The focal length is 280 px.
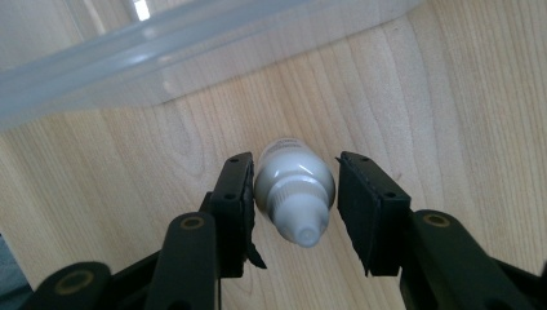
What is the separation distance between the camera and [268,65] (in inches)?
5.58

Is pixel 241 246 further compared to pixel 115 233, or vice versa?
pixel 115 233

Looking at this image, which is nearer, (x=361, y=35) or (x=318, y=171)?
(x=318, y=171)

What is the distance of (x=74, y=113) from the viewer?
0.477 ft

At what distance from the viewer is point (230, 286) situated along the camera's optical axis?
0.166 metres

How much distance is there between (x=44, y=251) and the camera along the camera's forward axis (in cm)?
15.9

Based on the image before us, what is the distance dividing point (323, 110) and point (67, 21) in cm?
13.4

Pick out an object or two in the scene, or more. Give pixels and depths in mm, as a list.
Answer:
- small white dropper bottle (296, 187): 81 mm

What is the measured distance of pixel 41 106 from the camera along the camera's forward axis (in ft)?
0.475

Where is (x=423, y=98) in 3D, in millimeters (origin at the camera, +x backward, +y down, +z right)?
(-145, -29, 79)

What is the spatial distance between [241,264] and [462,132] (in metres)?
0.138

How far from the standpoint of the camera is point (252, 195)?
0.289 ft

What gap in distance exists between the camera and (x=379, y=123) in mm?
148

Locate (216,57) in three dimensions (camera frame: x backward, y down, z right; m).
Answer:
(-0.141, -0.049, -0.029)

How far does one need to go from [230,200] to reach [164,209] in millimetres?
100

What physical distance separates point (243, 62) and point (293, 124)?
0.133 ft

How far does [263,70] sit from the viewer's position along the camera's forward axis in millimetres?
142
